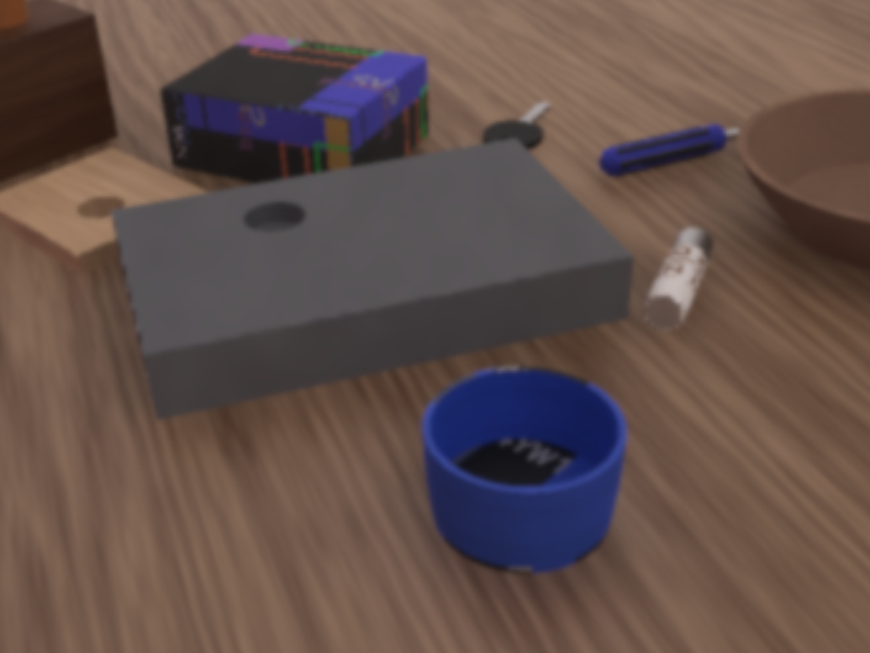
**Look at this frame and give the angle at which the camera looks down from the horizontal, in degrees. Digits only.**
33

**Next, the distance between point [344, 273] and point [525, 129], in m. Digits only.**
0.18

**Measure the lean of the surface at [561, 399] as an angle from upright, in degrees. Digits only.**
2

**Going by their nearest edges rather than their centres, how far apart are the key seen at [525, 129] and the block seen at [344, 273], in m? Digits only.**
0.04

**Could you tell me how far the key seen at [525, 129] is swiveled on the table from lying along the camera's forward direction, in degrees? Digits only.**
28

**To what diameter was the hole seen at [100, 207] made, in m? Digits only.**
0.02

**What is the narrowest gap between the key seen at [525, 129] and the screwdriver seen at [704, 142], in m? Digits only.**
0.04

